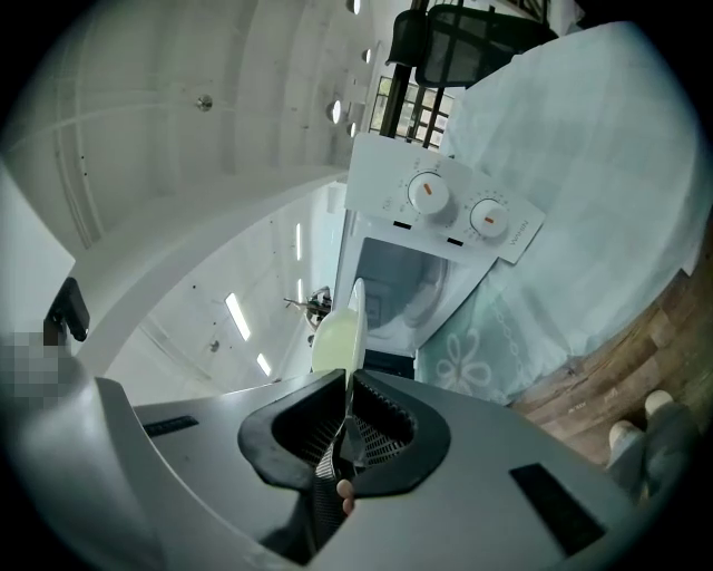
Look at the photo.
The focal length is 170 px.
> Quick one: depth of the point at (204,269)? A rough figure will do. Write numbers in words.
two hundred forty centimetres
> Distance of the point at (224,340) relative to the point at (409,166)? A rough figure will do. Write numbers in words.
four hundred forty-nine centimetres
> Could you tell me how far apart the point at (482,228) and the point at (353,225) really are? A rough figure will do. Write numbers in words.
sixteen centimetres
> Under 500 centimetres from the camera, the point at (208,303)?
yes
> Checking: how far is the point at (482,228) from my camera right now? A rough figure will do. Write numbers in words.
fifteen centimetres
